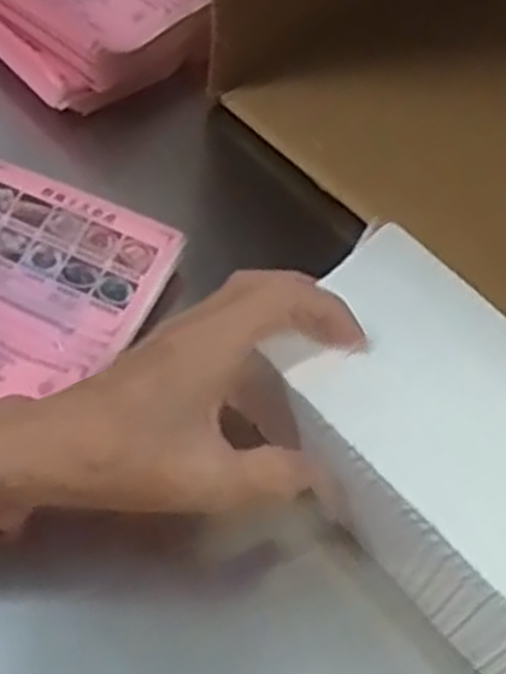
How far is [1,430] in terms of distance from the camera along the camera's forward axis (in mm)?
353

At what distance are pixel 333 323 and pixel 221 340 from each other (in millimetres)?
53

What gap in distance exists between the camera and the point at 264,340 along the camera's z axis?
15.08 inches

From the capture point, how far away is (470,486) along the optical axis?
38.3 cm

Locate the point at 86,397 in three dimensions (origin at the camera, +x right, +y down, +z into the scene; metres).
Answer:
(-0.064, 0.022, 0.355)

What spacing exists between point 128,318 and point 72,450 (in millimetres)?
127

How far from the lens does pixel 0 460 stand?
1.131 feet

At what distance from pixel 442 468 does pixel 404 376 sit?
0.043 metres

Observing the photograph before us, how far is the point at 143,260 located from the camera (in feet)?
1.544

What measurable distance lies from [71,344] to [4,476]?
118 mm

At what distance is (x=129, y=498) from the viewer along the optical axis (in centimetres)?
35.2

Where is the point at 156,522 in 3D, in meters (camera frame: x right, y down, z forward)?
(-0.046, 0.086, 0.445)

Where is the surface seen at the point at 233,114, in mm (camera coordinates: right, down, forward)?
(-12, -137, 548)

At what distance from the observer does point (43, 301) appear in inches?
18.25

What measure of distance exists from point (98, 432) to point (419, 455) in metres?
0.133

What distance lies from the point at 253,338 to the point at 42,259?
15.5 cm

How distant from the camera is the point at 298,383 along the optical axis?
390mm

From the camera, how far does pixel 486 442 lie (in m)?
0.396
